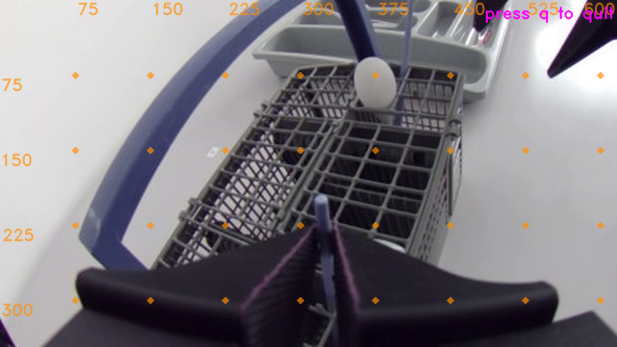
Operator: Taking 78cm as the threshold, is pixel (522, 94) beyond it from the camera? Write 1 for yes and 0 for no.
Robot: 0
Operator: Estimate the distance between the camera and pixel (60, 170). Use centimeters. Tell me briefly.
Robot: Depth: 48.7cm.
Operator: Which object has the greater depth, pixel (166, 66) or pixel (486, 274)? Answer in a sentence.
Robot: The farther one is pixel (166, 66).
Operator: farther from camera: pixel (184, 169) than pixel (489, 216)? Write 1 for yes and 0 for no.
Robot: 1
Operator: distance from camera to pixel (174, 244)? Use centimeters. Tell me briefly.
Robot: Maybe 19.5cm.
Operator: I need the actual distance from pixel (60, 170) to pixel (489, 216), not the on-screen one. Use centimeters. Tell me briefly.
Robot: Around 67.6cm.
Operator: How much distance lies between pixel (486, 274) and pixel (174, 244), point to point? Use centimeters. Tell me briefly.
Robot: Close to 23.1cm.
